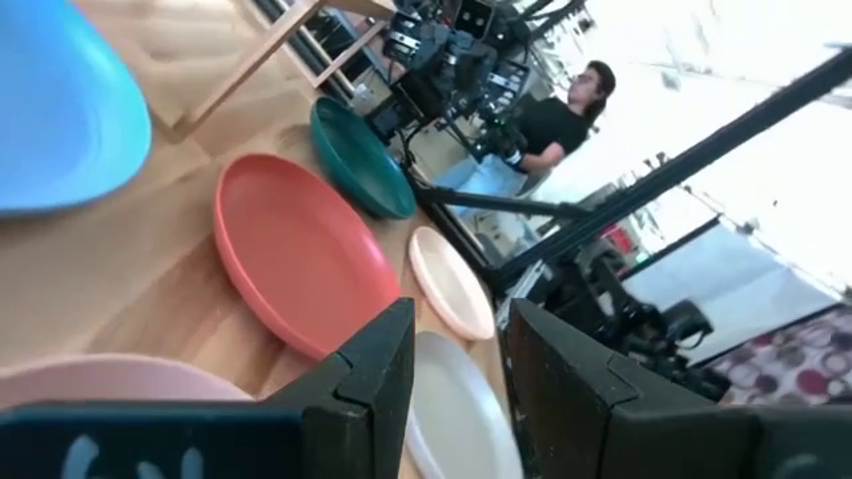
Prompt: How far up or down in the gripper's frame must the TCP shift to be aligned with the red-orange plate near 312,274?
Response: down by 9.7 cm

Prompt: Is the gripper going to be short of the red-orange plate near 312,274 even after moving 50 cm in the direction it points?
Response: no

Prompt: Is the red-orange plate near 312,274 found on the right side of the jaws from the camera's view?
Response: no

